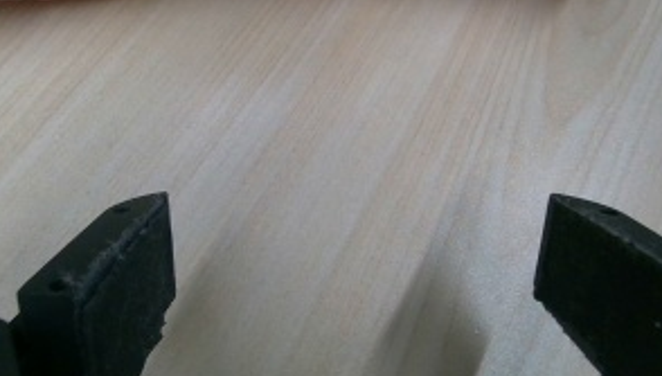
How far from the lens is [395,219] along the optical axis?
0.12 meters

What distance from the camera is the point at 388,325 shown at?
11.4cm

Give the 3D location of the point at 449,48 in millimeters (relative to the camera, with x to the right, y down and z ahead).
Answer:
(35, -42, 148)

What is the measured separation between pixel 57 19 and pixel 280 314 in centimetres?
10.3

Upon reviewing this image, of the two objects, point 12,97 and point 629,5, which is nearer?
point 12,97

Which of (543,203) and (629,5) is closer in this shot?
(543,203)

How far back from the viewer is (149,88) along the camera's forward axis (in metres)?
0.13

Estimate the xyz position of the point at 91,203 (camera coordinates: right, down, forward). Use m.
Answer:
(-0.058, 0.004, 0.116)

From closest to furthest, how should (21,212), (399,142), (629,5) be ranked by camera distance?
(21,212) < (399,142) < (629,5)

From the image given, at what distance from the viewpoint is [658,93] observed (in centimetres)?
15.2

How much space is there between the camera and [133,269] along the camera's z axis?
70 millimetres

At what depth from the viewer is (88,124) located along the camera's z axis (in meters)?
0.12

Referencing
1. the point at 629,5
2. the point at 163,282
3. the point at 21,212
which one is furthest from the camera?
the point at 629,5

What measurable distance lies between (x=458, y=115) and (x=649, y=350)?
81 millimetres

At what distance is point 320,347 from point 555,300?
50 mm

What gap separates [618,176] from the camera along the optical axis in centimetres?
13.8

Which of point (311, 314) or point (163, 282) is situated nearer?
point (163, 282)

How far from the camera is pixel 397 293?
0.386 feet

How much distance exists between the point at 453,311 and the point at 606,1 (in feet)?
0.39

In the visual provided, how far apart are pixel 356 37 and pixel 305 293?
77 millimetres

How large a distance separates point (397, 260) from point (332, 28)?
0.235 feet

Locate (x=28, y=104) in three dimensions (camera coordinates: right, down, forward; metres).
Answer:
(-0.079, -0.022, 0.124)

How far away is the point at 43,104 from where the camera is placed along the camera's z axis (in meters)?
0.12
